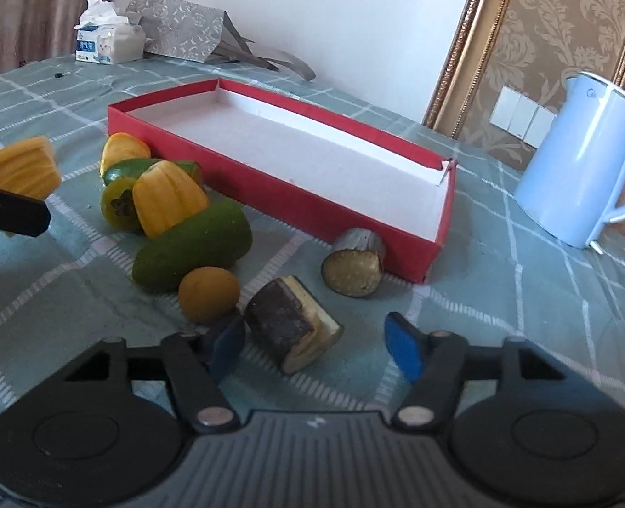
camera-nearest of pixel (95, 337) and pixel (83, 243): pixel (95, 337)
the cane chunk located at (290, 328) depth: 132 millimetres
pixel (590, 325) observed depth: 247 millimetres
viewer distance to pixel (353, 31): 717 millimetres
pixel (482, 329) distance from viewpoint: 214 millimetres
